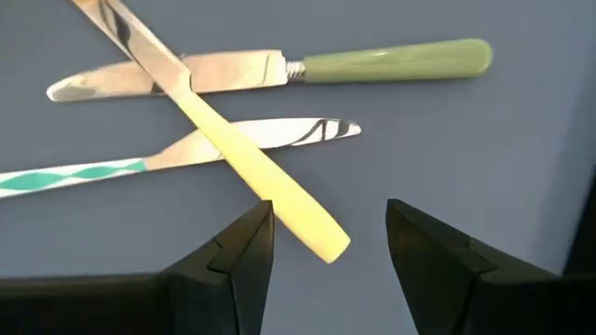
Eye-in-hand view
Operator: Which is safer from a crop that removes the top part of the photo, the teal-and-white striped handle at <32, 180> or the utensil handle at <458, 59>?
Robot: The teal-and-white striped handle.
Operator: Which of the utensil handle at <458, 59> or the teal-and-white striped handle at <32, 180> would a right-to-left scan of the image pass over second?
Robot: The teal-and-white striped handle.
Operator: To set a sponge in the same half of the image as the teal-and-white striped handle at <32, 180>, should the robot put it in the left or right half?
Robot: Left.
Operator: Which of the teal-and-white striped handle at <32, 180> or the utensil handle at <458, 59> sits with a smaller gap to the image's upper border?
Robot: The utensil handle.
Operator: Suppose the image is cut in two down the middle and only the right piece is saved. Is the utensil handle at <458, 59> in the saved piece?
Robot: Yes.
